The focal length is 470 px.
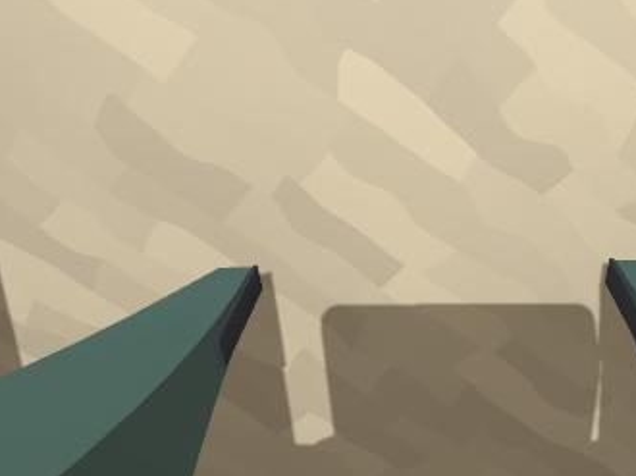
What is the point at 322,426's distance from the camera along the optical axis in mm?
128

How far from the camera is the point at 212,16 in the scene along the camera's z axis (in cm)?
8.0

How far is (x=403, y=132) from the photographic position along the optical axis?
82 millimetres

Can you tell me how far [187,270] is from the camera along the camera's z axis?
0.362 feet

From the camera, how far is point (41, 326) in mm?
129

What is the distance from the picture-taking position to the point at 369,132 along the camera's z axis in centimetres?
8.3

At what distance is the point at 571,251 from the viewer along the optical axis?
0.085 m

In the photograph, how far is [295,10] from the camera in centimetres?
7.6
